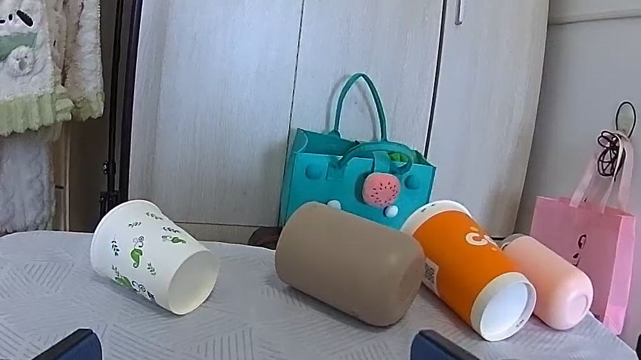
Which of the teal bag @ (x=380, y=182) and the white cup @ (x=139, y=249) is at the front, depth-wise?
the white cup
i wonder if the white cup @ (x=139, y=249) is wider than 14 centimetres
no
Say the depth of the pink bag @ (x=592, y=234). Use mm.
843 millimetres
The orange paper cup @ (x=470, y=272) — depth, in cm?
36.8 centimetres
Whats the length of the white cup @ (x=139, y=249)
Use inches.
3.9 inches
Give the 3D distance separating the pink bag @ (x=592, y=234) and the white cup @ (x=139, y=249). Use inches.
37.5 inches
